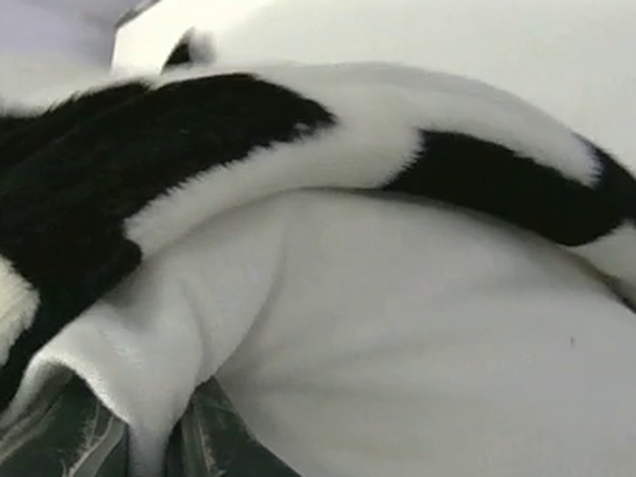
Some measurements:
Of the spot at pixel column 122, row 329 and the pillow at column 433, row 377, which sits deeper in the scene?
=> The pillow at column 433, row 377, by depth.
